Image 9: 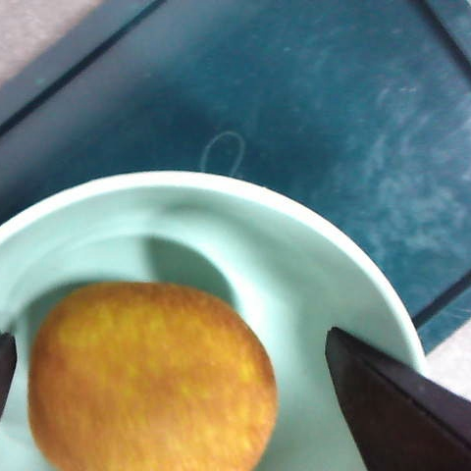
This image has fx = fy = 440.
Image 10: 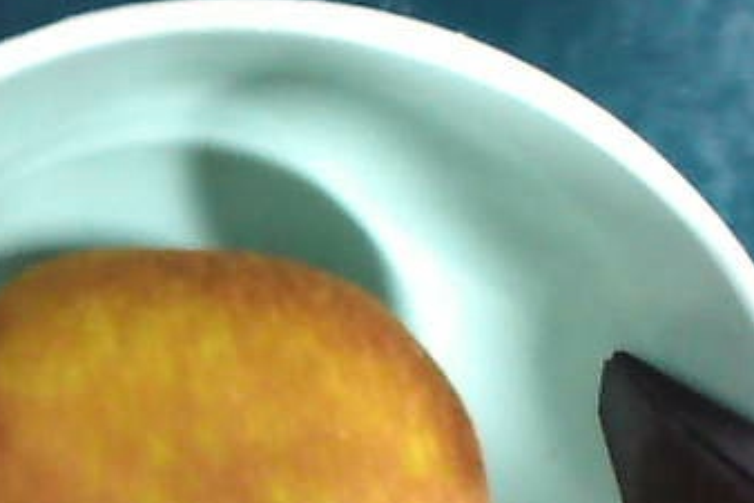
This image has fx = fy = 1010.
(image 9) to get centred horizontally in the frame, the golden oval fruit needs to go right.
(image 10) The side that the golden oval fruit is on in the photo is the left.
